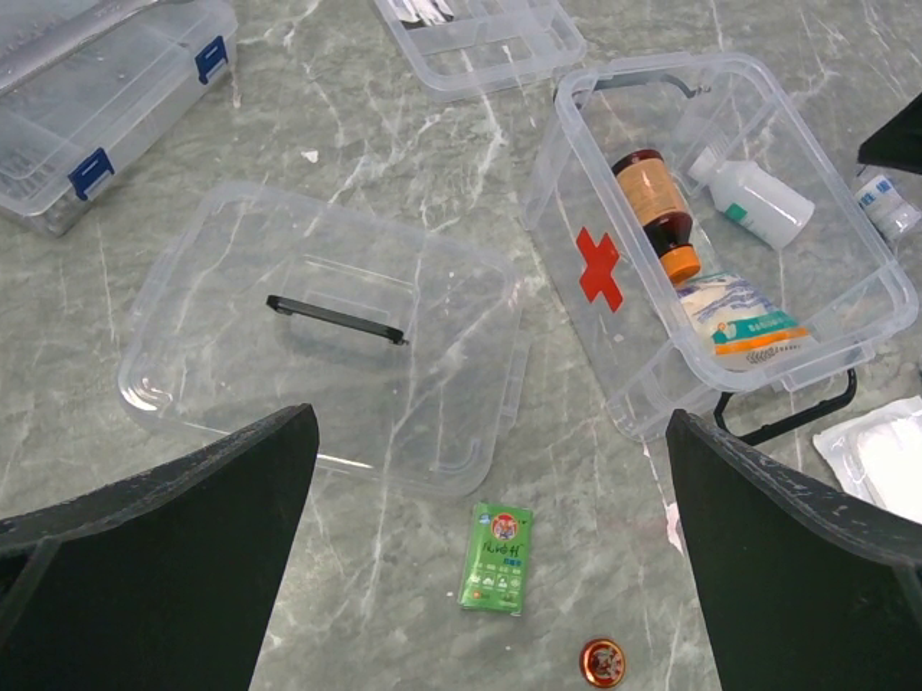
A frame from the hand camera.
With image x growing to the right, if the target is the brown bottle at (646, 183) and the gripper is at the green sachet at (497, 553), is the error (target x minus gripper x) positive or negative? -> Positive
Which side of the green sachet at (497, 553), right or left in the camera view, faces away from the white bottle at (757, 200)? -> Left
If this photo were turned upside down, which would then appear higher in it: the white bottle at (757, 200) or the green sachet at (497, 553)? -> The green sachet
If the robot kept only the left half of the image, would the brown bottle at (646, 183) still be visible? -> No
